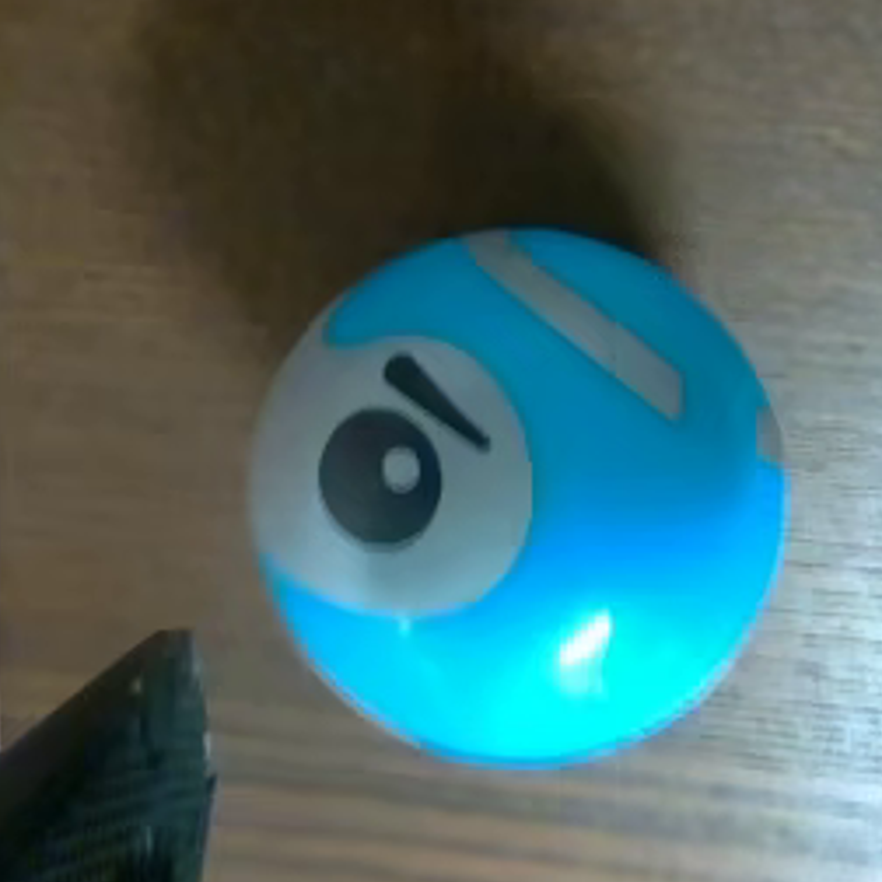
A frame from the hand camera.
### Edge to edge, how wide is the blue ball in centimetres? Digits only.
5.3

